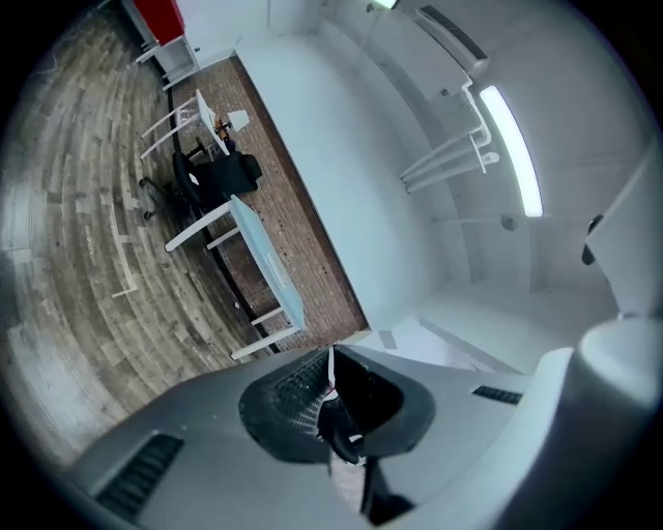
Looking at point (472, 209) and point (410, 292), what sits nearer the lens is point (472, 209).
Point (330, 236) appears at a camera distance of 1.97 m.
Looking through the camera, point (423, 167) is about 1.71 m away.
The range from the camera to point (263, 194) is 1.85 m.
